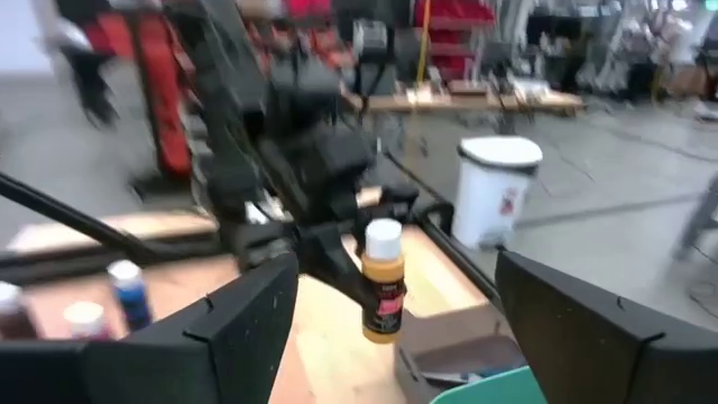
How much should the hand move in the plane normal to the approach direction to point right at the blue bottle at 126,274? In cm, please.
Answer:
Left 29.3 centimeters, down 17.3 centimeters
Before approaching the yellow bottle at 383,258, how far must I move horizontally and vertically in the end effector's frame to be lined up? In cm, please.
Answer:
Right 0.5 centimeters, down 7.7 centimeters
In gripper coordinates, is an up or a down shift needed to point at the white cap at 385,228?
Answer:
Down
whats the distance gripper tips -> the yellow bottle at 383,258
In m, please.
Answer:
~0.162 meters
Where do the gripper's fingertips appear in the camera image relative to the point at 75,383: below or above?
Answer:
Above
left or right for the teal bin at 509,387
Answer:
Right
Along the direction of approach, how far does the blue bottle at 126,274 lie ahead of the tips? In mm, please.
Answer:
~276 millimeters
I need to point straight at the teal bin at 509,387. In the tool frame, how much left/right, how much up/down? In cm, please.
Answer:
Right 11.7 centimeters, down 20.1 centimeters
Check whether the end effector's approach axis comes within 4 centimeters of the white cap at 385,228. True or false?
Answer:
False
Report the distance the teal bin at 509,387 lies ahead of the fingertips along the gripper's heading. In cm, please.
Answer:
~13.8 centimeters
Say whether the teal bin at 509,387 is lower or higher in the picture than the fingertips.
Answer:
Lower
